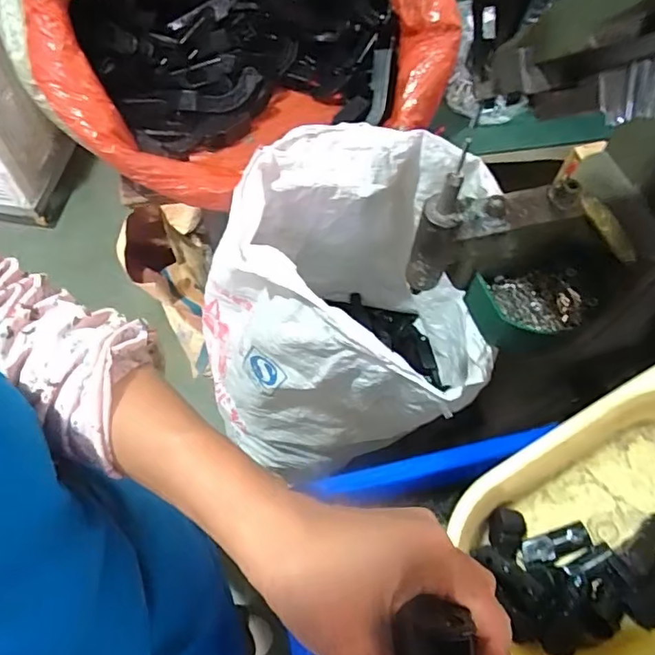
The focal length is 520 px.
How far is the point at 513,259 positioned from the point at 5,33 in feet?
2.12

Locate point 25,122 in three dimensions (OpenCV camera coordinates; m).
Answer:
(-0.738, -0.501, 1.282)

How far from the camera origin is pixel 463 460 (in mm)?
400

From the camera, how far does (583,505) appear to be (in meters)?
0.41

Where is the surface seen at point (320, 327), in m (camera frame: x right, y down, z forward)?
(-0.006, 0.000, 0.513)

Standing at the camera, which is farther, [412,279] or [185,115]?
[185,115]

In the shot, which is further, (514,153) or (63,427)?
(514,153)

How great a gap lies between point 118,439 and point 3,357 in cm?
7.1

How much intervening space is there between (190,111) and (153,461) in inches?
22.48

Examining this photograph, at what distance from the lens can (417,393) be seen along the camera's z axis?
0.52 meters

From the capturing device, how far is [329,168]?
0.63 m

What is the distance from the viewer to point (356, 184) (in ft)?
2.12

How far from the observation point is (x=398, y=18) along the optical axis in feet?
2.08

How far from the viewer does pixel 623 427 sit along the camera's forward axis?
0.40 metres

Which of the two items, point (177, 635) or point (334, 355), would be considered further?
point (334, 355)

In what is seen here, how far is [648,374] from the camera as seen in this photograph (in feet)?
1.13

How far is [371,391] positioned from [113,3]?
1.778 ft

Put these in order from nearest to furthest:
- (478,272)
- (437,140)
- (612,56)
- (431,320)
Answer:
1. (612,56)
2. (478,272)
3. (437,140)
4. (431,320)

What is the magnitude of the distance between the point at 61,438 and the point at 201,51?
575mm

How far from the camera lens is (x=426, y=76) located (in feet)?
2.06

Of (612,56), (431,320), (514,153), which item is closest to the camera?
(612,56)

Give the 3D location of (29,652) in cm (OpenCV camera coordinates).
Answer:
(-10.8, 11.8, 18.9)

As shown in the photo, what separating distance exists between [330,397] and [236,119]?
400 millimetres
